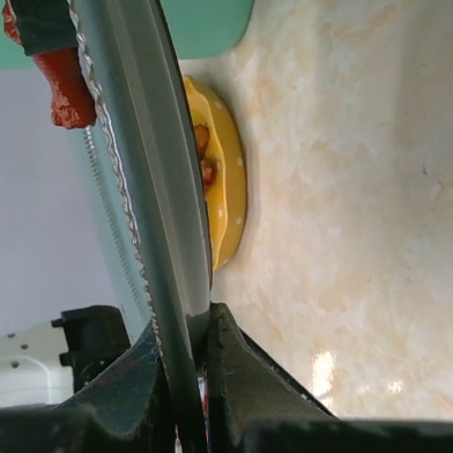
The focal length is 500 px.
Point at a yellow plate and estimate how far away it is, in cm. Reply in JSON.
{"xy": [209, 112], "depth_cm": 40.8}
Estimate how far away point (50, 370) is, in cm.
43.4
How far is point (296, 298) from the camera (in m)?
0.369
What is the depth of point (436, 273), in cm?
24.5
